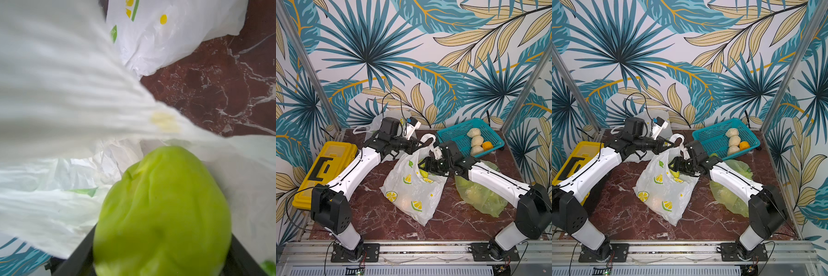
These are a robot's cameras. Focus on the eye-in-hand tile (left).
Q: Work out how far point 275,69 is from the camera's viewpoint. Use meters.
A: 0.170 meters.
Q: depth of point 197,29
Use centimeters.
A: 19.1 centimeters.
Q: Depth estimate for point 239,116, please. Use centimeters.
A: 20.2 centimeters.
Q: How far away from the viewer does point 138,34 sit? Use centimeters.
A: 23.8 centimeters.
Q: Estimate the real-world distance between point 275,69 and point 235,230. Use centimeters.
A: 18.7 centimeters.
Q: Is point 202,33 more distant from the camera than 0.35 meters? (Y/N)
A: N.
